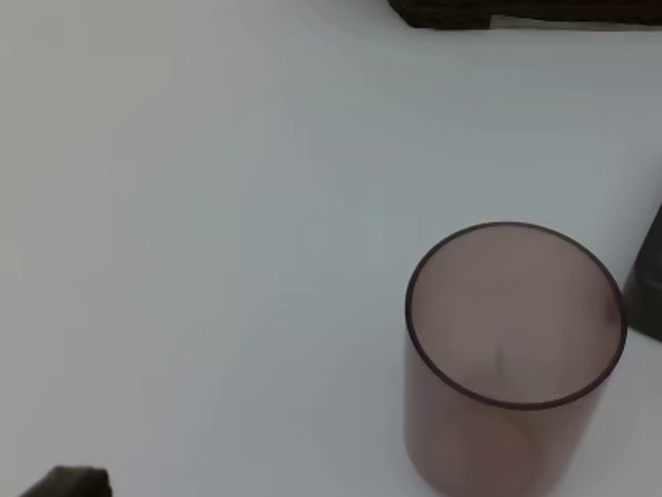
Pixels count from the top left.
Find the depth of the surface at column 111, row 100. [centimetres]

Around 48.7 centimetres.

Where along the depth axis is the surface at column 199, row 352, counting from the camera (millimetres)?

It's about 403 millimetres away.

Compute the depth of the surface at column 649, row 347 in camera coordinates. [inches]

Looks like 15.6 inches.

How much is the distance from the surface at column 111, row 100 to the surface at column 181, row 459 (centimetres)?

It comes to 19.2 centimetres.

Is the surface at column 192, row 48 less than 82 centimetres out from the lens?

yes

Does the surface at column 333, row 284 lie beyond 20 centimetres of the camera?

yes

